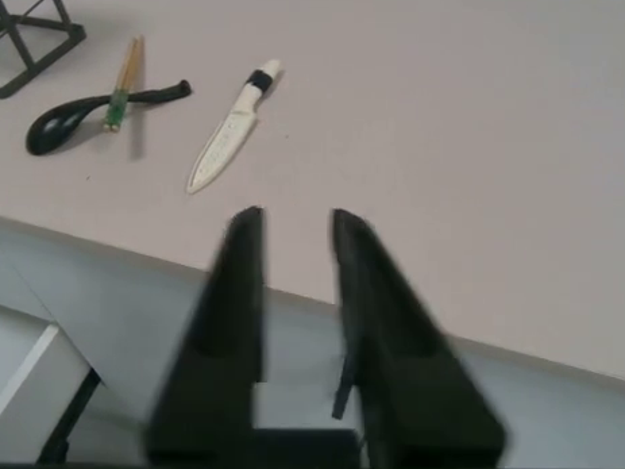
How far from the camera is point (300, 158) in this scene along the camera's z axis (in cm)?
41.9

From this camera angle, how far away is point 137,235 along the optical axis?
0.332 m

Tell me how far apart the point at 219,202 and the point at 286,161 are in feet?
0.271

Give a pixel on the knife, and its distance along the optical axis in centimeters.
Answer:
[231, 129], 42.4 centimeters

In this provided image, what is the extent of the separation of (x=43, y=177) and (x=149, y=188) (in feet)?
0.313

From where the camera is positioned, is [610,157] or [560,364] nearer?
[560,364]

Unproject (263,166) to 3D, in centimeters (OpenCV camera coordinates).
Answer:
(-4.5, -6.3, 40.4)

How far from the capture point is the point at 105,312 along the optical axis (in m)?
0.442

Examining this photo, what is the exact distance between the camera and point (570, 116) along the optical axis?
0.485 meters

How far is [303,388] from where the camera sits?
1.565 ft

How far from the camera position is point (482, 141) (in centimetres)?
46.3

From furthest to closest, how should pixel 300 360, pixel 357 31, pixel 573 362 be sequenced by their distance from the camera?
pixel 357 31 > pixel 300 360 > pixel 573 362

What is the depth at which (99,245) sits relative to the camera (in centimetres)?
32.5

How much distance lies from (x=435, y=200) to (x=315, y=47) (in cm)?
30.1

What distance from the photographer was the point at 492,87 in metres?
0.536

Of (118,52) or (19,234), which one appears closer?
(19,234)

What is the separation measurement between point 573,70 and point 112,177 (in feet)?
1.728

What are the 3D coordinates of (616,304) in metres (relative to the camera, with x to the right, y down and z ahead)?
(0.217, 0.050, 0.340)
